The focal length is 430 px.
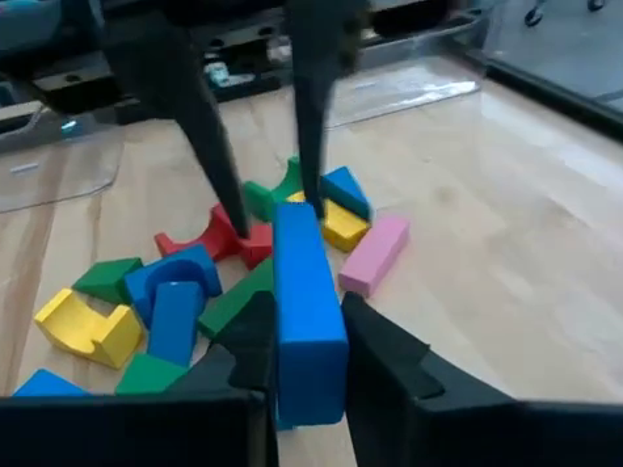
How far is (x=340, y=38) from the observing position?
14.6 cm

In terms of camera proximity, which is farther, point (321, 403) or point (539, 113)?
point (539, 113)

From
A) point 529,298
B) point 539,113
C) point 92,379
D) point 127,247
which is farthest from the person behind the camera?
point 539,113

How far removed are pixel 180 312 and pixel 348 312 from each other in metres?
0.208

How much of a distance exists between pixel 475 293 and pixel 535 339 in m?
0.045

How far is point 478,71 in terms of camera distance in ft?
1.821

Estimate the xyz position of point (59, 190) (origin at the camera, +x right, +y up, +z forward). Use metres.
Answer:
(-0.270, 0.046, 0.433)

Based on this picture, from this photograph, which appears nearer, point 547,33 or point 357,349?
point 357,349

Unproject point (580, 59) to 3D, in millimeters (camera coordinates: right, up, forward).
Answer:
(1550, 1008, 2595)

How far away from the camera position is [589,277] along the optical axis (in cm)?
29.8

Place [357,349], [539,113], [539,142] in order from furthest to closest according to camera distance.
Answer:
[539,113] → [539,142] → [357,349]

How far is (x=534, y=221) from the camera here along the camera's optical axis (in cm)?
34.5

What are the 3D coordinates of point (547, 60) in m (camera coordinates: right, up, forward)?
(1.393, 1.024, 2.642)

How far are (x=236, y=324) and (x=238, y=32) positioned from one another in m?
0.124

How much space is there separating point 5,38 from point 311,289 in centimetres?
13.6

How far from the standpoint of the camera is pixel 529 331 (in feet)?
0.883

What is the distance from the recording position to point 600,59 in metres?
2.563

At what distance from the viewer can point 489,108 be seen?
496 millimetres

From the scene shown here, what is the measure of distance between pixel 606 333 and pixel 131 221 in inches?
14.53

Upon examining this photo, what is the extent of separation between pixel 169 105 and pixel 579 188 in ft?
1.159

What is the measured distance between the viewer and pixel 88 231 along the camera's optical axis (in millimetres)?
377

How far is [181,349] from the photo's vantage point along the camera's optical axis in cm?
26.3
